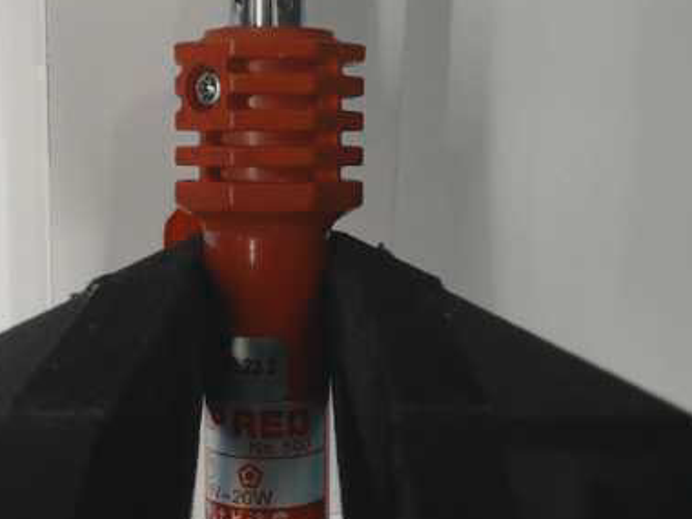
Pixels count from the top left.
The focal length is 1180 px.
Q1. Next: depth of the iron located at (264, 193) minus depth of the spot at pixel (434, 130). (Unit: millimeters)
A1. -72mm

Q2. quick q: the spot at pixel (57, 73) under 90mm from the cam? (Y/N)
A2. N

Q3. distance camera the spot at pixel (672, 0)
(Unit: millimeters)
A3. 223mm

